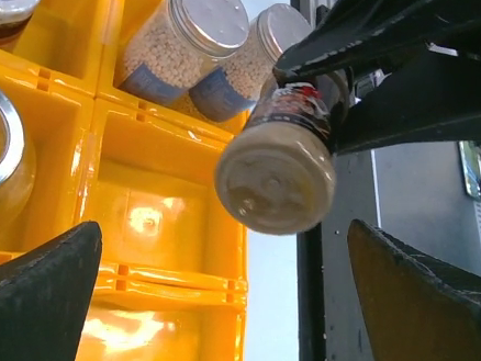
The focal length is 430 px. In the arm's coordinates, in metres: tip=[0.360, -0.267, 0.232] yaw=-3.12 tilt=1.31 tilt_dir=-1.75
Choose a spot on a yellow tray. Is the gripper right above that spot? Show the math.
Yellow tray: at (60, 47)
Spot straight below the gripper: (48, 292)
Gap right in the picture ≈ -0.021 m (measured in the arm's xy plane; from this camera angle, the point appears right of the landing spot)
Gap up in the picture ≈ 0.199 m
Picture right, in the arm's axes = (cos(yaw), sin(yaw)) = (cos(-3.12), sin(-3.12)) = (-1.000, -0.022)
Picture up, in the arm's axes = (-sin(yaw), cos(yaw)) = (0.022, -1.000)
Move = gap right × picture right + gap up × picture up = -0.021 × (-1.000, -0.022) + 0.199 × (0.022, -1.000) = (0.025, -0.199) m
New position = tip + move = (0.360, -0.267) + (0.025, -0.199) = (0.385, -0.466) m
Length of the move = √(0.025² + (-0.199)²) = 0.201 m
Lined up (within 0.02 m)? 0.201 ≥ 0.02, so no
